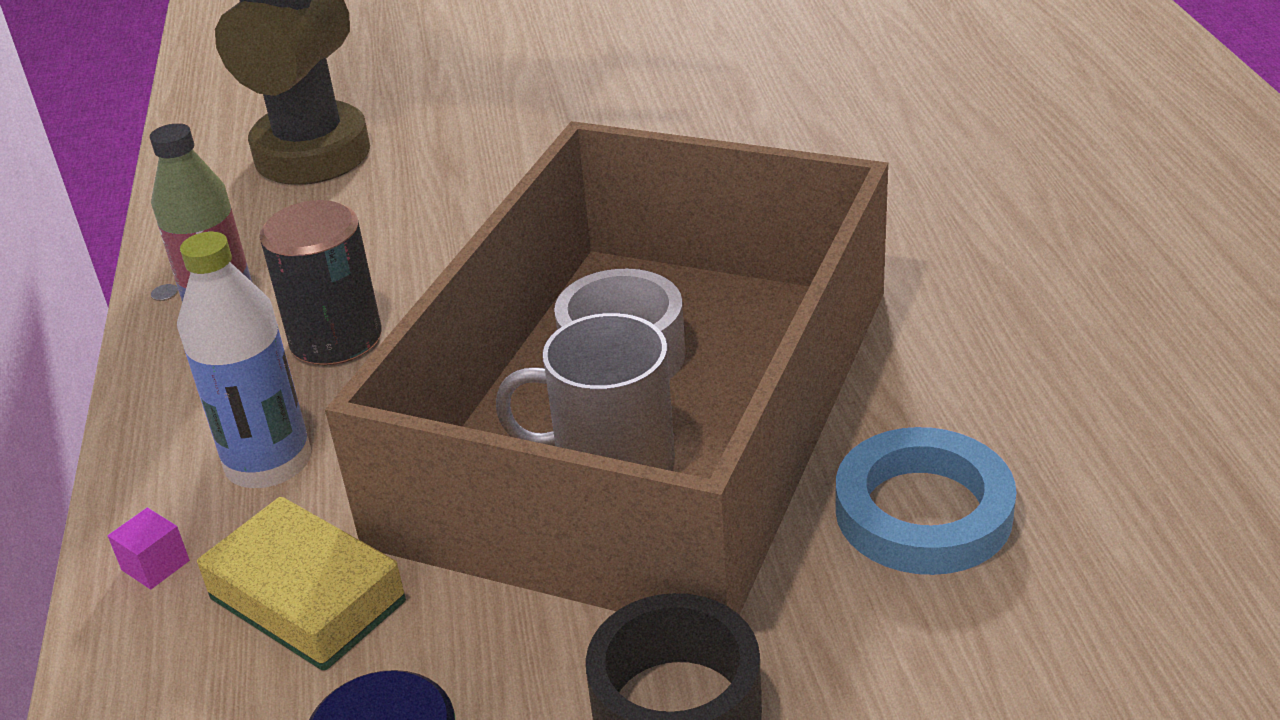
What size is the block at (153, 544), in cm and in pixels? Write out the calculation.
Actual span ≈ 4.6 cm
Edge pixels: (121, 567), (177, 528)
Span in the image = sqrt((177 - 121)^2 + (567 - 528)^2) = 68 px
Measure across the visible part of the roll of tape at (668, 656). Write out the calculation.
Actual span ≈ 9.8 cm
Edge pixels: (586, 656), (759, 656)
Span in the image = 759 - 586 = 173 px
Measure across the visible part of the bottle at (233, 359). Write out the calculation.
Actual span ≈ 6.2 cm
Edge pixels: (192, 373), (282, 344)
Span in the image = sqrt((282 - 192)^2 + (373 - 344)^2) = 95 px
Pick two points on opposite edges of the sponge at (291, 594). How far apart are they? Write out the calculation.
Actual span ≈ 7.9 cm
Edge pixels: (266, 634), (335, 527)
Span in the image = sqrt((335 - 266)^2 + (634 - 527)^2) = 127 px
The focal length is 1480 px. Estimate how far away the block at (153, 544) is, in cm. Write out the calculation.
Depth = focal length * actual span / span in the image = 1480 * 4.6 / 68 = 100.1 cm
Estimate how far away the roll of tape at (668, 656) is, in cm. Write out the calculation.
Depth = focal length * actual span / span in the image = 1480 * 9.8 / 173 = 83.8 cm
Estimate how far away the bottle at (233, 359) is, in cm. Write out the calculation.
Depth = focal length * actual span / span in the image = 1480 * 6.2 / 95 = 96.6 cm
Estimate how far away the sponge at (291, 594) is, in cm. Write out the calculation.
Depth = focal length * actual span / span in the image = 1480 * 7.9 / 127 = 92.1 cm
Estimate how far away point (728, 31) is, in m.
1.57
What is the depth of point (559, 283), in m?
1.20
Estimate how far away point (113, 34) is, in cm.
396.0
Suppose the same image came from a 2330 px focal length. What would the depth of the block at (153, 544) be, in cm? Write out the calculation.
Depth = focal length * actual span / span in the image = 2330 * 4.6 / 68 = 157.6 cm
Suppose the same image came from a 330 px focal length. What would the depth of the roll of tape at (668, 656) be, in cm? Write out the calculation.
Depth = focal length * actual span / span in the image = 330 * 9.8 / 173 = 18.7 cm
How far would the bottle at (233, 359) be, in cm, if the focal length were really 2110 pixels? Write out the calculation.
Depth = focal length * actual span / span in the image = 2110 * 6.2 / 95 = 137.7 cm
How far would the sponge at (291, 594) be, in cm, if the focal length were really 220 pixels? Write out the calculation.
Depth = focal length * actual span / span in the image = 220 * 7.9 / 127 = 13.7 cm
